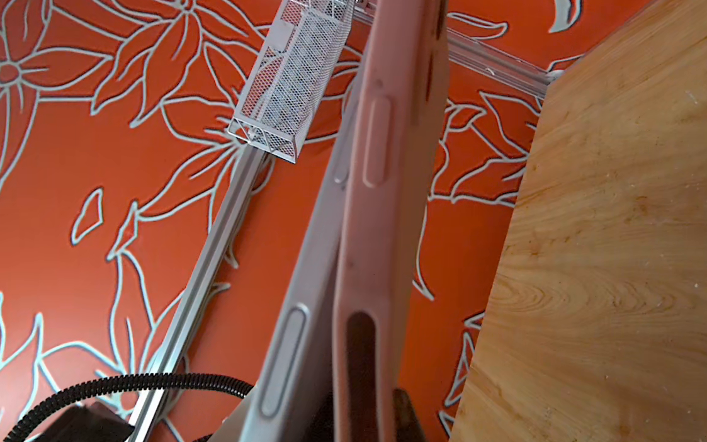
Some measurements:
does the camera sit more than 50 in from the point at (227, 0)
No
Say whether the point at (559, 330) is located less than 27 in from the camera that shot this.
Yes
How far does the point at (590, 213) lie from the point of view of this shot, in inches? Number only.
17.9
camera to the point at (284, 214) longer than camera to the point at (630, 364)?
Yes
